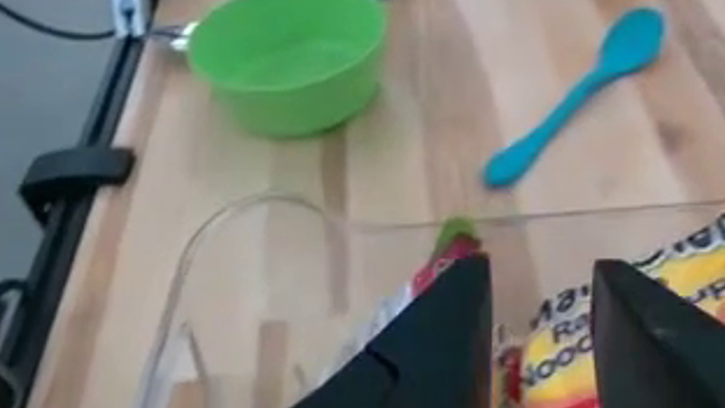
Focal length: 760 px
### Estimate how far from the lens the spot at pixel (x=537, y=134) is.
Estimated at 42.6 centimeters.

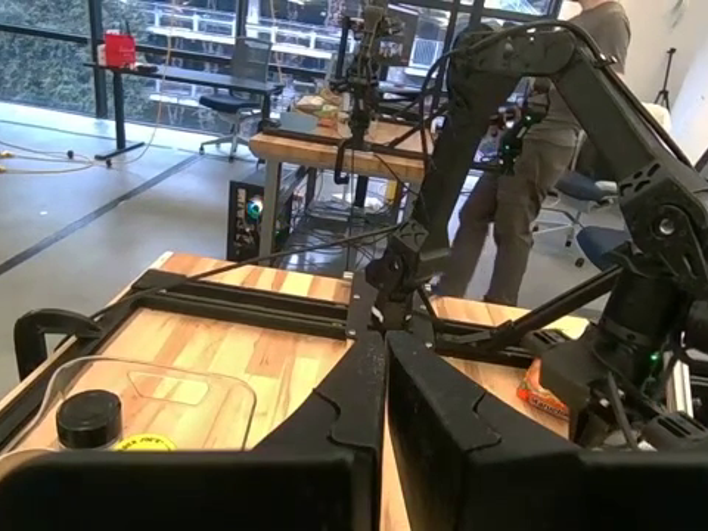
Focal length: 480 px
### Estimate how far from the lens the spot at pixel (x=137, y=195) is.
Estimated at 349.4 centimeters.

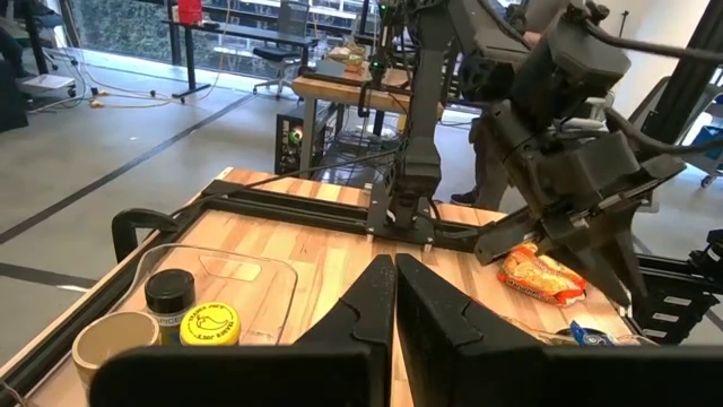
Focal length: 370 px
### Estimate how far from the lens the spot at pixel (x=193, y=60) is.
Estimated at 417.9 centimeters.

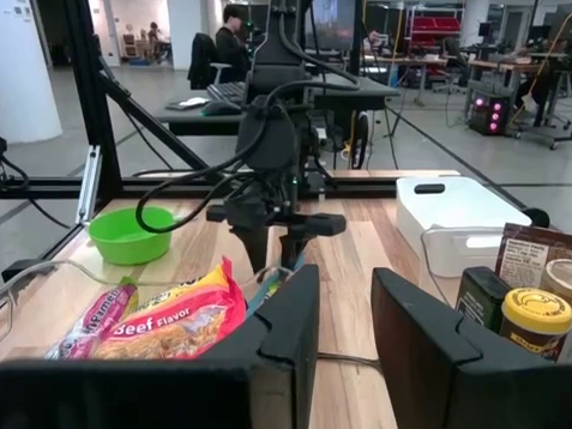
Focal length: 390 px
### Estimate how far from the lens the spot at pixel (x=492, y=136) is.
Estimated at 470.0 centimeters.

